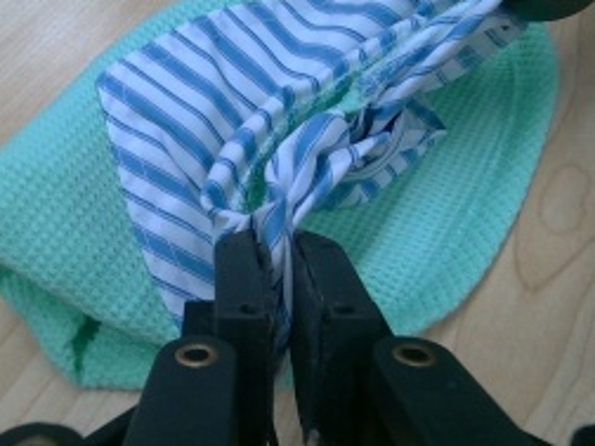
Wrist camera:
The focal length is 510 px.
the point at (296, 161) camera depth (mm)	109
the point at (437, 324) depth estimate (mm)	138
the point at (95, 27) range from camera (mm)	195
